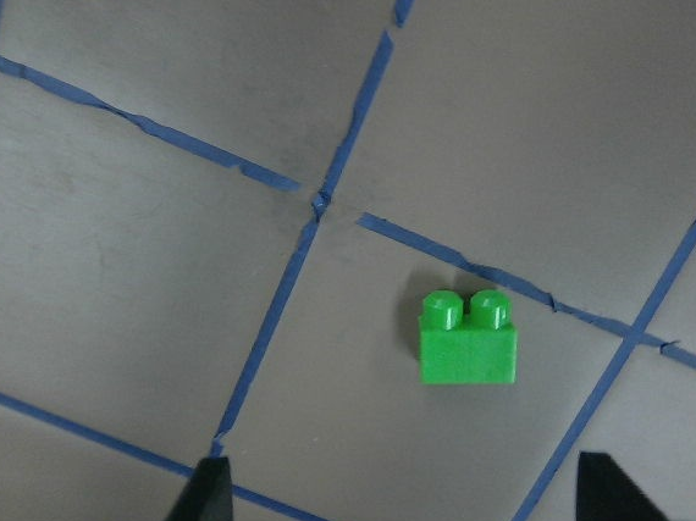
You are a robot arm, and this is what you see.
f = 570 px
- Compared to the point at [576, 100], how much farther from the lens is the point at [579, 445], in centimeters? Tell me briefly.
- The point at [579, 445] is 6.5 centimetres farther back.
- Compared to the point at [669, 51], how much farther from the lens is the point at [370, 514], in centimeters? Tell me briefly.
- The point at [370, 514] is 10.2 centimetres farther back.
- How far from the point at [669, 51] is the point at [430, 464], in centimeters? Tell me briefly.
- My estimate is 32.9 centimetres.
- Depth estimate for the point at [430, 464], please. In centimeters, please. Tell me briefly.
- Somewhere near 43.5 centimetres.
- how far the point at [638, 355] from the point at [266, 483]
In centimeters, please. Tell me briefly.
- I'd say 29.6 centimetres.
